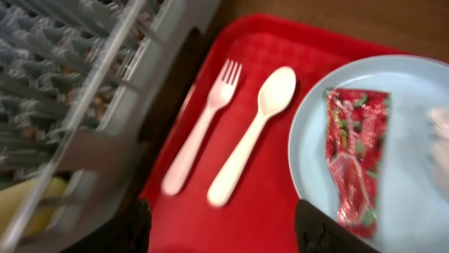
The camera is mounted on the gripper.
does the gripper need to shift right to line up with the red serving tray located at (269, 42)
yes

how far left-right is the plate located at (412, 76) relative to the hand
(Unit: cm) Digits only. Count right as positive.
17.6

Along the approach direction, how far is the red serving tray past the fingertips? (Unit: cm) Digits only.
20.2

Along the gripper's pointing direction, would the plate lie beyond a 20 cm advance?
no

